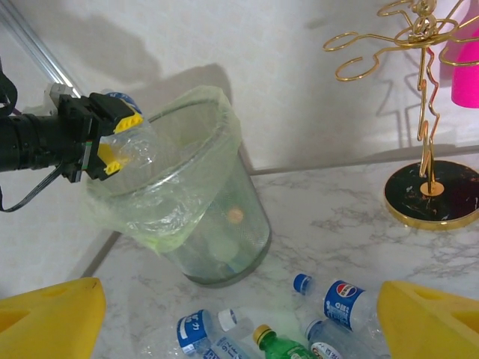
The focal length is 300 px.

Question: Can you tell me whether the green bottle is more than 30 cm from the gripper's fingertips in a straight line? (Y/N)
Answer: Y

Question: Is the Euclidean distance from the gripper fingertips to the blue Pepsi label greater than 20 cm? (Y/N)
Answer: Y

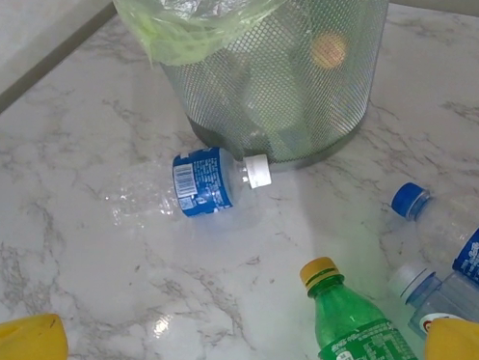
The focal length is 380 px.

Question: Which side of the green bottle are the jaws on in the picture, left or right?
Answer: Left

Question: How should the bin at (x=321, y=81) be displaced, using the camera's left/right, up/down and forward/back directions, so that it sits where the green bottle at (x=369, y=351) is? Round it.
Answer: Right 1 cm, down 19 cm, back 8 cm

